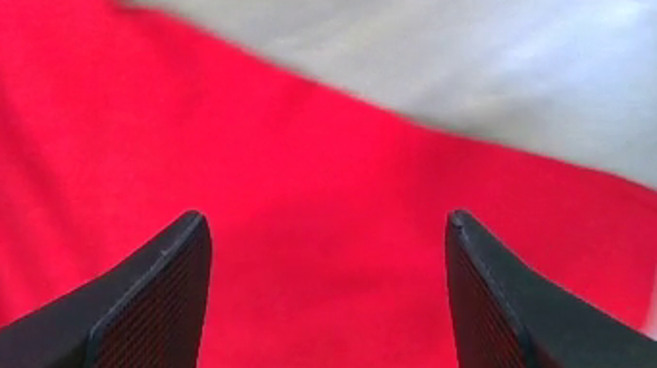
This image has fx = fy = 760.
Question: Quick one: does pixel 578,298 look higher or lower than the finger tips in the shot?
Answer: lower

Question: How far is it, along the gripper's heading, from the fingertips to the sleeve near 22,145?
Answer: 0.097 m

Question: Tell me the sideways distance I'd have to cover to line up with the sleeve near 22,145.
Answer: left by 0.117 m

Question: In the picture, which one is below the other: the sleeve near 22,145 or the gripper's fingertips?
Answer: the gripper's fingertips

